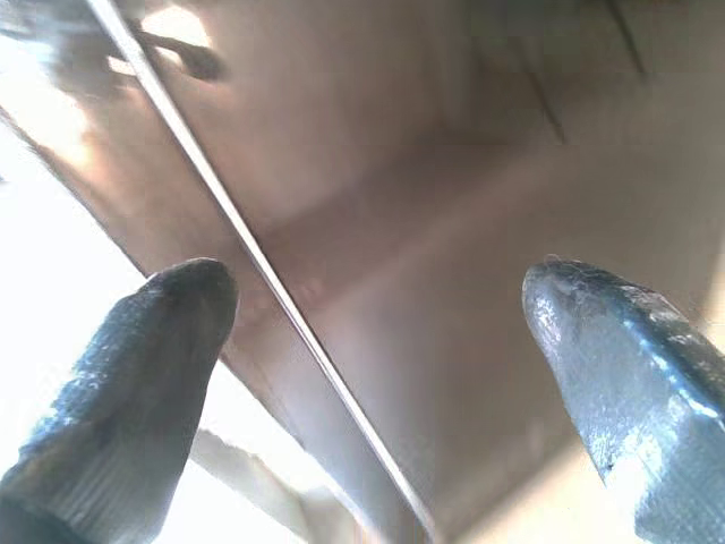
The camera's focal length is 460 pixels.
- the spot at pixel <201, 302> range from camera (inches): 3
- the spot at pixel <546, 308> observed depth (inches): 4
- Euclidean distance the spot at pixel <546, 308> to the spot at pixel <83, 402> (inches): 3
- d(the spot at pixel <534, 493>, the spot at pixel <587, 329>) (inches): 36
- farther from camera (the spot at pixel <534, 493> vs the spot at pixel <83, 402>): spot at pixel <534, 493>
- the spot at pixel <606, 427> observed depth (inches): 3
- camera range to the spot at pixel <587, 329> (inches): 3
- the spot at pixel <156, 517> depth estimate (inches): 3
